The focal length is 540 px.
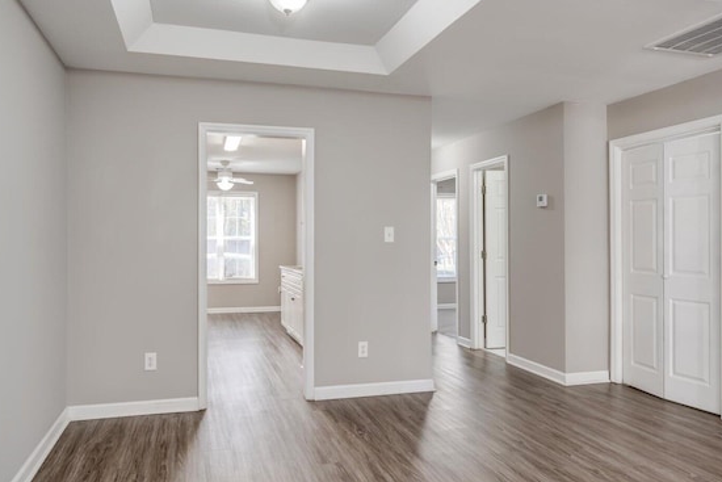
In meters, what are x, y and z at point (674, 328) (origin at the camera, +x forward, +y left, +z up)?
(4.25, -2.38, -0.67)

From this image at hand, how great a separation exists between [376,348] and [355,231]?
952 millimetres

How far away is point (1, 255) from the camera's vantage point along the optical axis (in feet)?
7.70

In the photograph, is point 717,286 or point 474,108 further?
point 474,108

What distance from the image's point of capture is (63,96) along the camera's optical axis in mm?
3534

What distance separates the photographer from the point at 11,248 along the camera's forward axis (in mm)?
2465

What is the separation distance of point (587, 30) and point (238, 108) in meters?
2.37

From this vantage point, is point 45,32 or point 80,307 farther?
point 80,307

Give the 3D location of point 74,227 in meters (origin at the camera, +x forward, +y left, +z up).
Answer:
(3.62, 1.96, 0.09)

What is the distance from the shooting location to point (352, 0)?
3107 millimetres

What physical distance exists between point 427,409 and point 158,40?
10.2 feet

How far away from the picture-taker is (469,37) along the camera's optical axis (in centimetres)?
317

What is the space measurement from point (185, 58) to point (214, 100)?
508 mm

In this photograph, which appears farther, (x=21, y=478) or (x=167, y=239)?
(x=167, y=239)

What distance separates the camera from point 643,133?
14.6 feet

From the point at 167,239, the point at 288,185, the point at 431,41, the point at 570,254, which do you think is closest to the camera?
the point at 431,41

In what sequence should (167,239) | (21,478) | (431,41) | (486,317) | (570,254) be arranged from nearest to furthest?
(21,478), (431,41), (167,239), (570,254), (486,317)

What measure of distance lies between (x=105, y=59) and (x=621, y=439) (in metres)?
4.05

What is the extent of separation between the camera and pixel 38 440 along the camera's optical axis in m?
2.88

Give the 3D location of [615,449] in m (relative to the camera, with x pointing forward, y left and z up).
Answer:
(3.25, -1.49, -1.22)

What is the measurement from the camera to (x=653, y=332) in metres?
4.42

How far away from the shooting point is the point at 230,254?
370 inches

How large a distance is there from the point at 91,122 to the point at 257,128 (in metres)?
1.15
